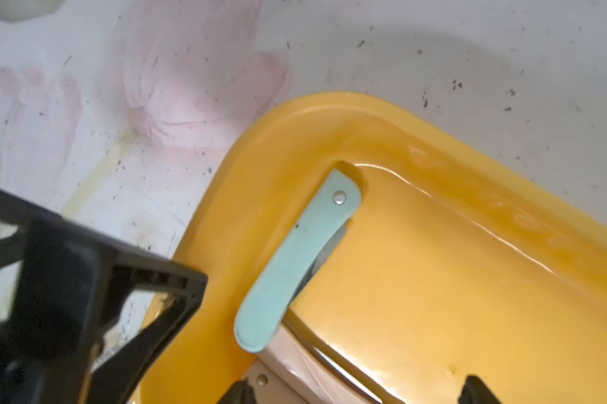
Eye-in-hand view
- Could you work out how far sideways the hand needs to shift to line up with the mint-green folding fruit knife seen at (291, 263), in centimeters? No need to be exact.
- Roughly 3 cm left.
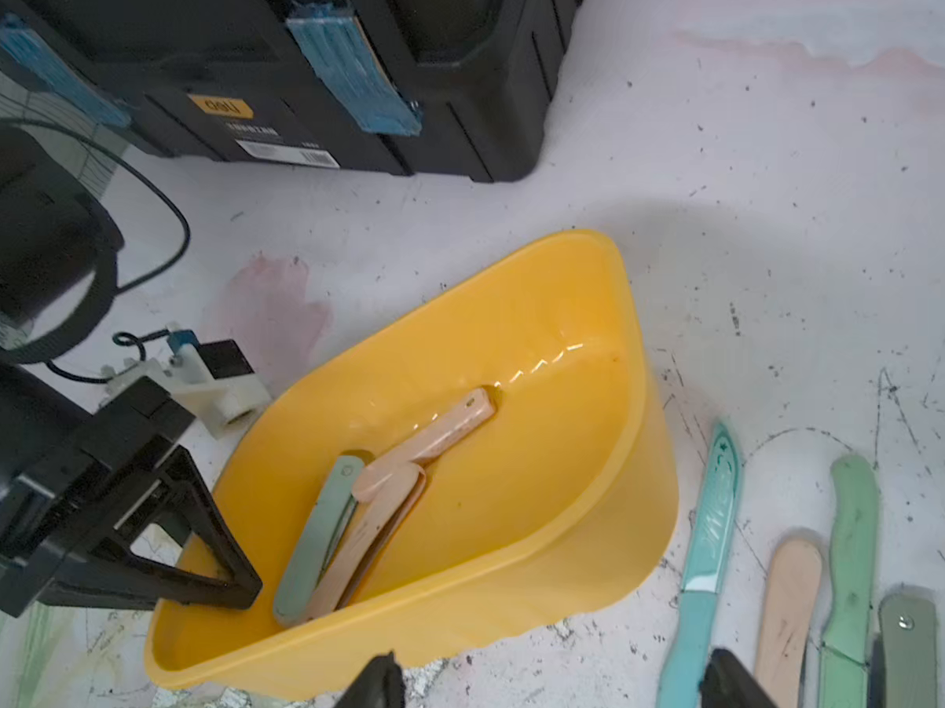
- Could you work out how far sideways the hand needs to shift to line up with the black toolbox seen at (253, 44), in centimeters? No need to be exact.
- Roughly 17 cm left.
